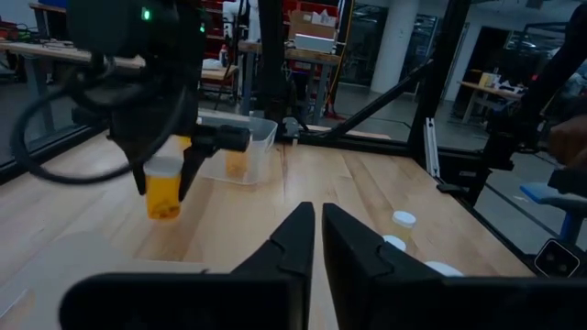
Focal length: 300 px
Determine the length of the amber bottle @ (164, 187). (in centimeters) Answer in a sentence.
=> I make the amber bottle @ (164, 187) about 7.8 centimeters.
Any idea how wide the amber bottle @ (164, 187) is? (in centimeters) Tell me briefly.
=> Maybe 3.7 centimeters.
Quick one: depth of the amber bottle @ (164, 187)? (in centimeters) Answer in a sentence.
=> The camera is 34.2 centimeters from the amber bottle @ (164, 187).
